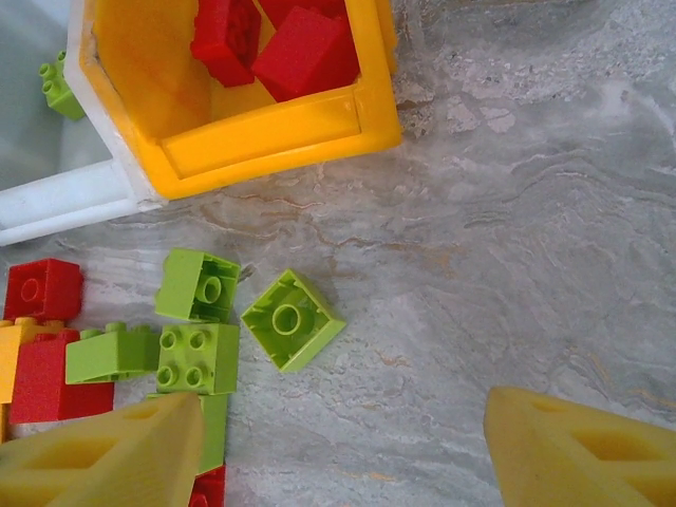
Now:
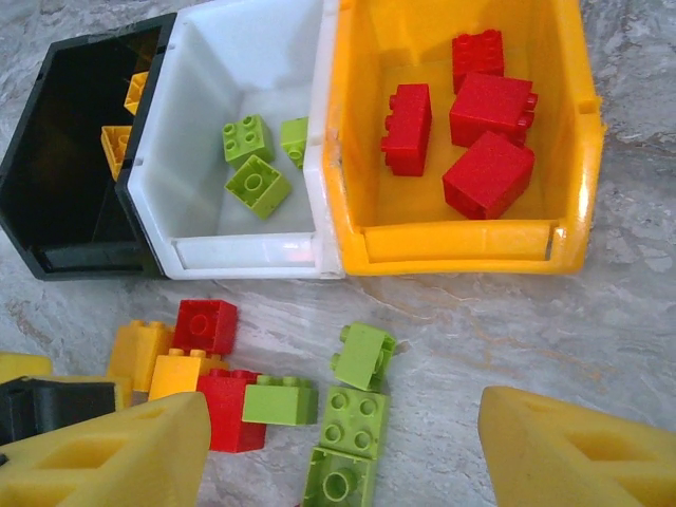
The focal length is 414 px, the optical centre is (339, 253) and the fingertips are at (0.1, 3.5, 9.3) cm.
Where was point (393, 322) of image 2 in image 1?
[236, 246]
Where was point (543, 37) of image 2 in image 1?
out of view
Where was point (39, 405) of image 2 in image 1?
out of view
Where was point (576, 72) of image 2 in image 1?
out of view
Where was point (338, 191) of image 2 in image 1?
[110, 96]
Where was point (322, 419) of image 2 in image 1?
[156, 363]
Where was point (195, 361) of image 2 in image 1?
[17, 329]
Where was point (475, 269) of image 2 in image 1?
[292, 163]
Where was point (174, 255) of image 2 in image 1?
out of view
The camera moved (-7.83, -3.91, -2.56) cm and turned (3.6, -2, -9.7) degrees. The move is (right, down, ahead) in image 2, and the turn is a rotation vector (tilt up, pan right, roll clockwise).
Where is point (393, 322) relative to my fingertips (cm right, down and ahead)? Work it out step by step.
In image 1: (236, 246)
Lens distortion: small
Corrected for the turn = (236, 246) rotated by (-3.6, 2, 9.7) degrees = (252, 256)
Shift in x = 252 - 393 = -141 px
Pixels from centre = 252 - 339 = -87 px
Depth = (focal length · move right - pixels from centre · move ahead) / shift = (414 · (-7.83) - (-87) · (-2.56)) / (-141) = (-3241.62 - 222.72) / (-141) = -3464.34 / (-141) = 24.6 cm
Right of the camera = (x - centre x) · depth / focal length = (393 - 339) · 24.6 / 414 = 3.2 cm
Down from the camera = (y - centre y) · depth / focal length = (322 - 253) · 24.6 / 414 = 4.1 cm
Offset = (right, down, depth) - fingertips = (3.2, 4.1, 24.6) - (0.1, 3.5, 9.3) = (3.1, 0.6, 15.3) cm
Is that point where the fingertips would close? no
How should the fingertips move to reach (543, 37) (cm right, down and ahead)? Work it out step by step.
In image 1: out of view, so can't triangulate
Depth ≈ 22.3 cm
Right of the camera ≈ 11.1 cm
Down from the camera ≈ -11.8 cm
Offset = (right, down, depth) - fingertips = (11.1, -11.8, 22.3) - (0.1, 3.5, 9.3) = (11.0, -15.3, 13.0) cm
Is that point where the fingertips would close? no
